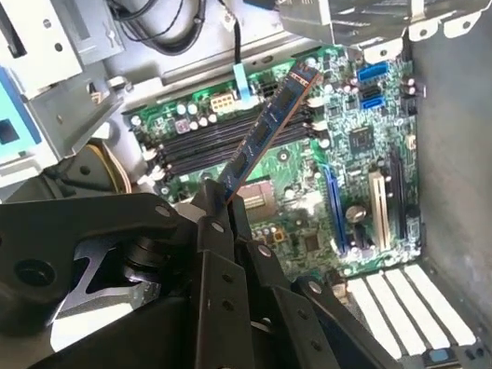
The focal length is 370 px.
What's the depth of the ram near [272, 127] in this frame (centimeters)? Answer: That's 14.0 centimeters.
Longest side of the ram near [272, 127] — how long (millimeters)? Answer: 55 millimeters, roughly.
